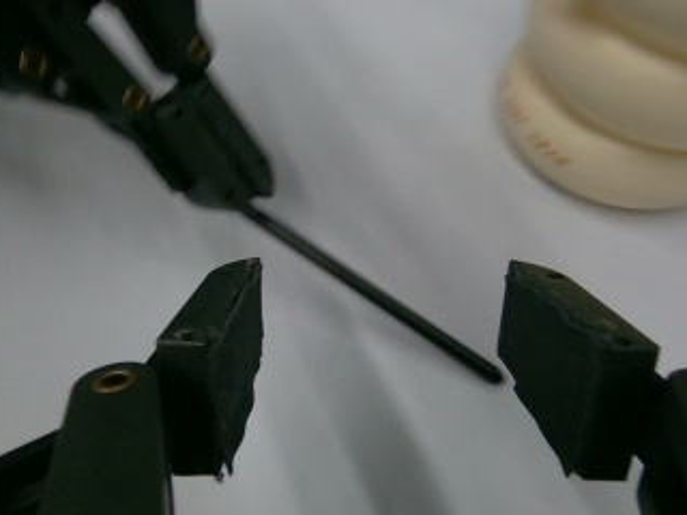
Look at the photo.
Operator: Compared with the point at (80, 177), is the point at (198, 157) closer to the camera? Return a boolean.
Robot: True
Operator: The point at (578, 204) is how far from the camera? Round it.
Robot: 0.19 m.
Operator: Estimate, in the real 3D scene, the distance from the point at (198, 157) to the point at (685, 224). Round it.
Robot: 0.18 m.
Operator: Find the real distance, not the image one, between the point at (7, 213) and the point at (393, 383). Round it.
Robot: 0.17 m.
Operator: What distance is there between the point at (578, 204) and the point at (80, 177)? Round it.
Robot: 0.21 m.
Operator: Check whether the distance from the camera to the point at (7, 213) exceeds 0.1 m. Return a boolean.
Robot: True
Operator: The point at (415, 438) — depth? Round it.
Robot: 0.14 m.
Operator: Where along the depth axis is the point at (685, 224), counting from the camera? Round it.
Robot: 0.19 m.
